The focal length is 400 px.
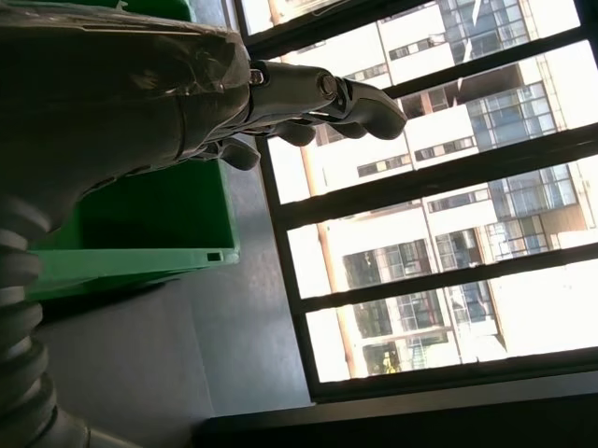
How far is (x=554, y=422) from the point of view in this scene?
32.1cm

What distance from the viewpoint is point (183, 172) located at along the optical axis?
1.410ft

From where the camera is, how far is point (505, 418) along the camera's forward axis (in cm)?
33.1

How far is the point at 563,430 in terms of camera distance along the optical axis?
1.046 ft
